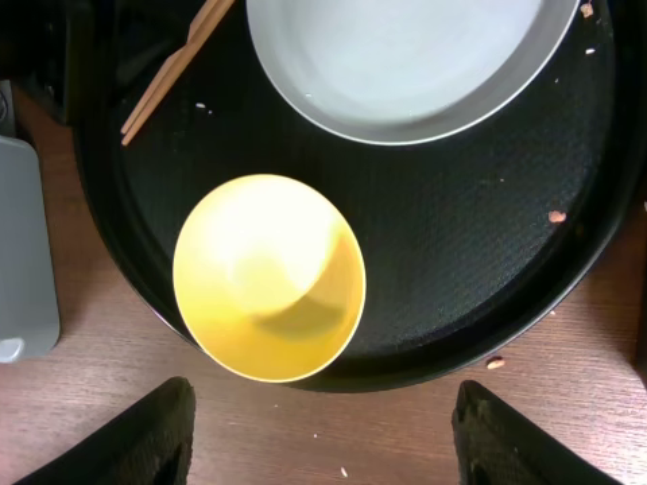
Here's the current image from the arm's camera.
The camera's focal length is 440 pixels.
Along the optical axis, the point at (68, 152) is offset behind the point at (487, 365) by three inches.
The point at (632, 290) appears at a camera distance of ten inches.
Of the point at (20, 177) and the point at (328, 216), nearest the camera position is the point at (328, 216).
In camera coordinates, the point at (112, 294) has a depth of fourteen inches.
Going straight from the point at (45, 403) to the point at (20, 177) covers eight inches.
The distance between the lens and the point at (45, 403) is fifteen inches.
